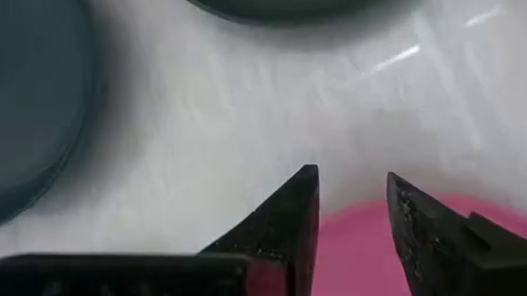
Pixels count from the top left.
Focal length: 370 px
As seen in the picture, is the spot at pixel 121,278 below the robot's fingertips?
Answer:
yes
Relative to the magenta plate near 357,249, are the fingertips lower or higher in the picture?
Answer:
higher
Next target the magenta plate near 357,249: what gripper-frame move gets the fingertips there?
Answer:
1.3 centimeters right, 7.4 centimeters down, 5.6 centimeters forward
